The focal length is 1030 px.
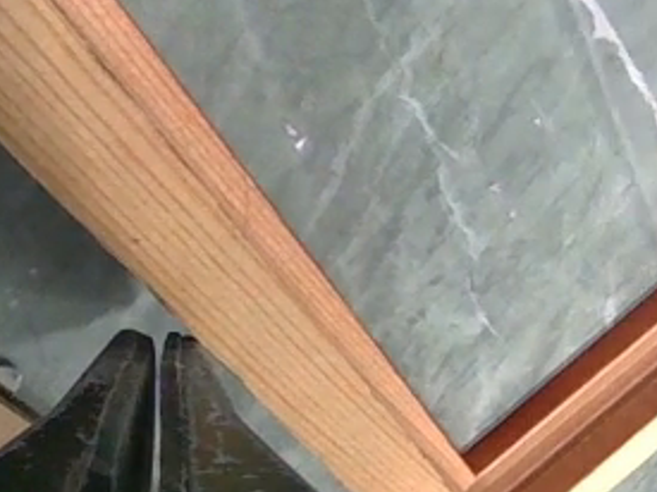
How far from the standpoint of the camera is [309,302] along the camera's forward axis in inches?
6.79

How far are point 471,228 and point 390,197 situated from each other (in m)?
0.02

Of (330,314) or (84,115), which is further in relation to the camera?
(330,314)

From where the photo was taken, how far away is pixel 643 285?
0.24 metres

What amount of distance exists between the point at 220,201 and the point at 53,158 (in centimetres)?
2.7

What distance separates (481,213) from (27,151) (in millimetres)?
95

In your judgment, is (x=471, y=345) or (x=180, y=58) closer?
(x=180, y=58)

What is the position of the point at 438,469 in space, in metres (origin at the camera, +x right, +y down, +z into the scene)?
(0.023, 0.047, 0.224)

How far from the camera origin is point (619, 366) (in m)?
0.24

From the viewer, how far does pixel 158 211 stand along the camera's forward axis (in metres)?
0.14

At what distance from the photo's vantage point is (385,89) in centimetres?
16.2

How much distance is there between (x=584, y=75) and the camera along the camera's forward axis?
0.609 feet

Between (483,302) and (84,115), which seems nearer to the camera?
(84,115)

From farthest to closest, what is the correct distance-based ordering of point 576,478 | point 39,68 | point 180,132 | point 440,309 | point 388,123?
point 576,478
point 440,309
point 388,123
point 180,132
point 39,68

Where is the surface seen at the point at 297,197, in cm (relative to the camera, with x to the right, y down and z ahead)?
(-0.5, -0.8, 16.4)

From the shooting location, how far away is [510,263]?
207 mm

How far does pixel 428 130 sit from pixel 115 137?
63mm

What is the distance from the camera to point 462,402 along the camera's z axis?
227mm

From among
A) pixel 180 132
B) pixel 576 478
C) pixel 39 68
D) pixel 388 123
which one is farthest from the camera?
pixel 576 478

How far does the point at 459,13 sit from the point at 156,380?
0.242 ft

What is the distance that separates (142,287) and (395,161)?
4.7 centimetres

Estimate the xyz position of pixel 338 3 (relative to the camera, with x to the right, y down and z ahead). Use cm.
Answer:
(0.1, -3.4, 14.7)

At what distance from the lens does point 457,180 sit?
7.21 inches
